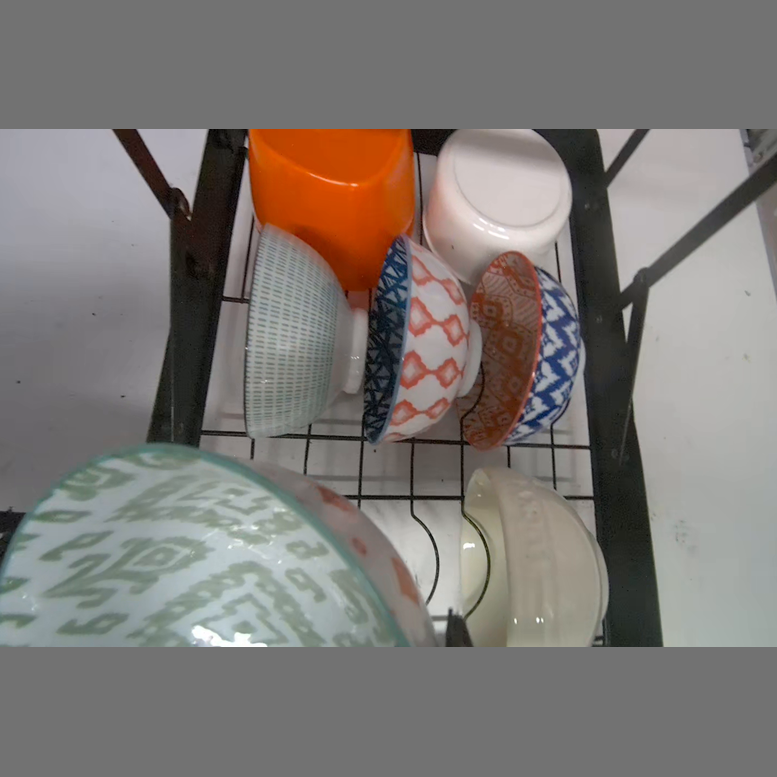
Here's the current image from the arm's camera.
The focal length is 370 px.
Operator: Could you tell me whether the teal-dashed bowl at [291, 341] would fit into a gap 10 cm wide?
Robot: Yep
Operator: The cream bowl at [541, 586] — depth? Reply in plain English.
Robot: 16.1 cm or so.
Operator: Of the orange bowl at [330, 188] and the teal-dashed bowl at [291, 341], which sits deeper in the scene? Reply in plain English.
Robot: Probably the orange bowl.
